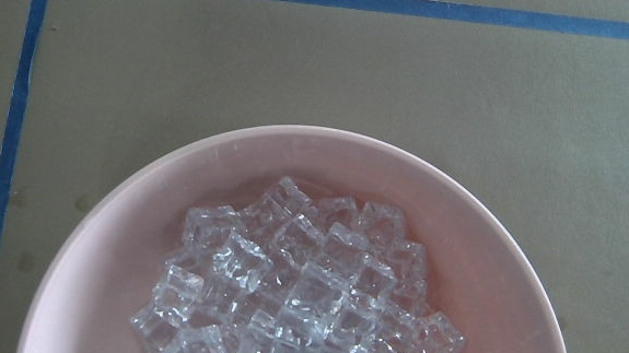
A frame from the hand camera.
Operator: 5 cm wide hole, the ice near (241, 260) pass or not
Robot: Yes.
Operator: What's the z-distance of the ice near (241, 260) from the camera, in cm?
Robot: 23.9
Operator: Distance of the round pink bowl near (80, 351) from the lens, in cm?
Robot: 22.0
